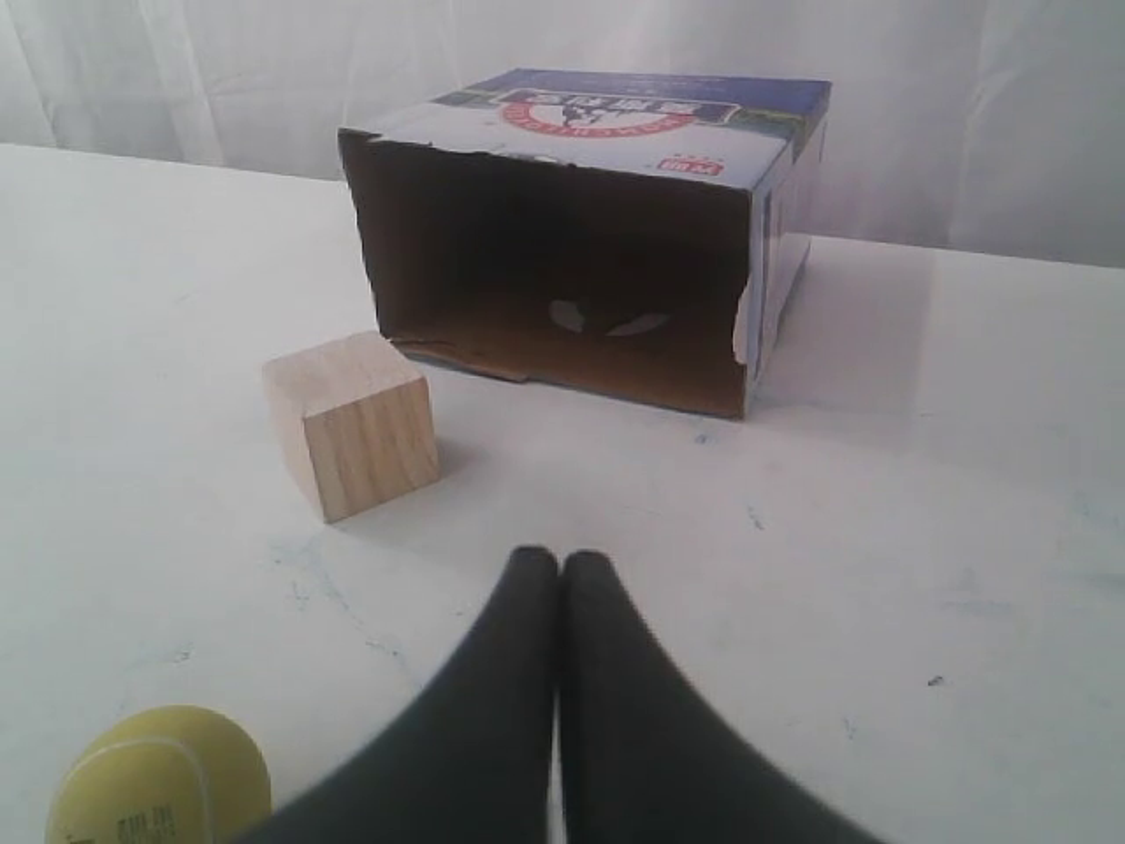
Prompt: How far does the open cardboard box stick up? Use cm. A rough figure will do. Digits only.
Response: 14

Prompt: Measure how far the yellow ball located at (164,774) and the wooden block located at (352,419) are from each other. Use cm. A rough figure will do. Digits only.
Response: 18

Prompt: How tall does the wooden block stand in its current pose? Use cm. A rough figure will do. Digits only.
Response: 6

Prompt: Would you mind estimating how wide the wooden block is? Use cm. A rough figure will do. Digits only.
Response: 7

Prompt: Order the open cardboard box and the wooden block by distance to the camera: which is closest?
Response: wooden block

